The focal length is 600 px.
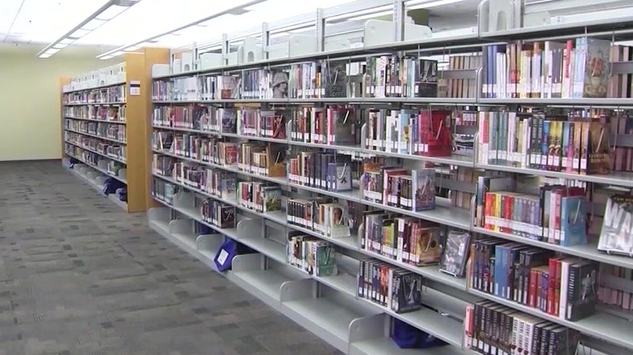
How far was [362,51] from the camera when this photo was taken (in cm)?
409

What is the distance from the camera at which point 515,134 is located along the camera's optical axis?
309 centimetres

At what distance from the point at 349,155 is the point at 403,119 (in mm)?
1010

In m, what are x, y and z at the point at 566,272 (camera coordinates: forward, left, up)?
(2.84, -1.19, -0.45)

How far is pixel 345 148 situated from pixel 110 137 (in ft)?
26.5

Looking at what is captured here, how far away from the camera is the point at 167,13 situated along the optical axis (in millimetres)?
10929

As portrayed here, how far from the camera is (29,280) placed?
18.9ft

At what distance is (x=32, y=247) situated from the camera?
7103mm

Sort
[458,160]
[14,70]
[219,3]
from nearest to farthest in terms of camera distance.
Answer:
[458,160] → [219,3] → [14,70]

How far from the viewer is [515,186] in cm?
338

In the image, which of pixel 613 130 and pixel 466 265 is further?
pixel 466 265

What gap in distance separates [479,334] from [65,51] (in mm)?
16124

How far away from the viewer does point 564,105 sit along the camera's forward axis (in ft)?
10.1

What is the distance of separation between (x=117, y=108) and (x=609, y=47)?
31.4 ft

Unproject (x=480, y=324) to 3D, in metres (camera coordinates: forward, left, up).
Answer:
(3.29, -0.90, -0.81)

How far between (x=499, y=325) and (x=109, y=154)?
939 centimetres

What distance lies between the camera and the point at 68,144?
1619 cm

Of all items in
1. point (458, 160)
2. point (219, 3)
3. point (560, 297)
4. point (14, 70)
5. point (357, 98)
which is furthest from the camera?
point (14, 70)

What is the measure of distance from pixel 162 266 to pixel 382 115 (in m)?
3.44

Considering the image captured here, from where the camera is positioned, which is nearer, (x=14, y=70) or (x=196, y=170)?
(x=196, y=170)

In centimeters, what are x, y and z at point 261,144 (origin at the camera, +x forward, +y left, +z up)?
(585, 54, 33)

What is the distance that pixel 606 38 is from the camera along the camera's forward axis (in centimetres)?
289

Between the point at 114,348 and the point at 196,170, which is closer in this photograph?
the point at 114,348
